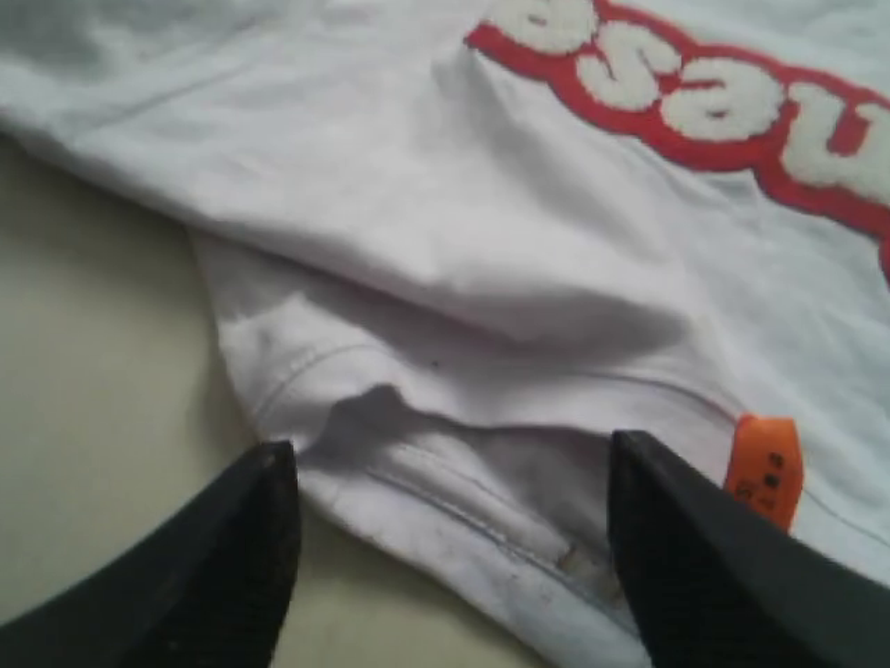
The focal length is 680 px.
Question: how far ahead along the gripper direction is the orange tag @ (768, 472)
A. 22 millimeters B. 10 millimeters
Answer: A. 22 millimeters

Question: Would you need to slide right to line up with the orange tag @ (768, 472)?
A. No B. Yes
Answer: B. Yes

